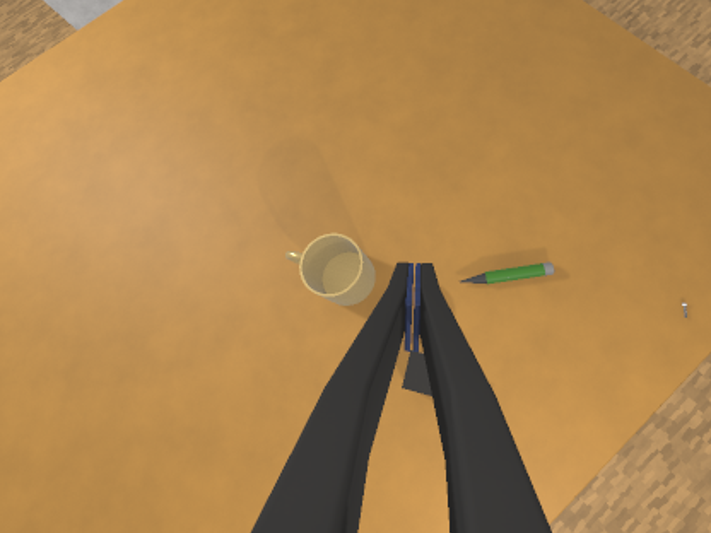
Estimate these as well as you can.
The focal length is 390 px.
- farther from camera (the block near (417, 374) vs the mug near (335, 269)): the mug
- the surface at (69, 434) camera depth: 62.4 centimetres
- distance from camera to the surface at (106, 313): 65.4 centimetres
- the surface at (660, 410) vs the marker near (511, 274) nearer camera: the marker near (511, 274)
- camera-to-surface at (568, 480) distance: 45.9 centimetres
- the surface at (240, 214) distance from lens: 64.1 centimetres
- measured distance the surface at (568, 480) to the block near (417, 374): 21.4 centimetres
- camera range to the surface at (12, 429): 64.6 centimetres
